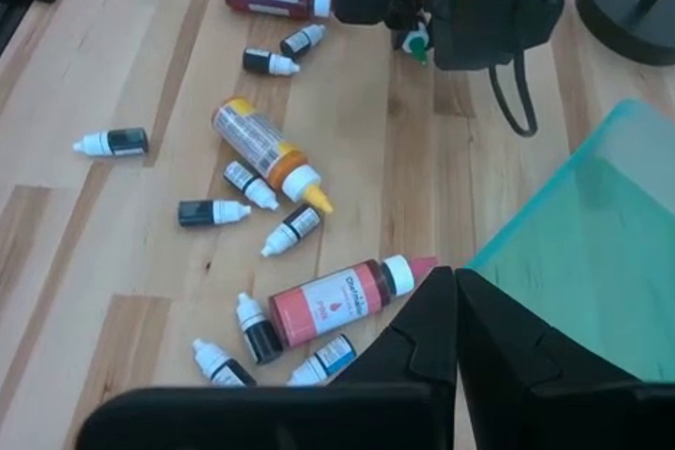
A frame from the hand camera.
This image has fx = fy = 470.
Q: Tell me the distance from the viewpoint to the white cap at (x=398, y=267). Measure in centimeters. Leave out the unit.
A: 32.6
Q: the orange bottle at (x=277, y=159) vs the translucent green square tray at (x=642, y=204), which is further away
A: translucent green square tray
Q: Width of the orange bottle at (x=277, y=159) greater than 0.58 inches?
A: yes
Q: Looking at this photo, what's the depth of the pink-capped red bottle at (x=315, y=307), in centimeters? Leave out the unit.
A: 30.0
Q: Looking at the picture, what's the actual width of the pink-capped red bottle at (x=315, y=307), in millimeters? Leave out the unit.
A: 33
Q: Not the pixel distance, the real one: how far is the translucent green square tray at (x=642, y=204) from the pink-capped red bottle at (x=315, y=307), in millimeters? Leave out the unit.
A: 310
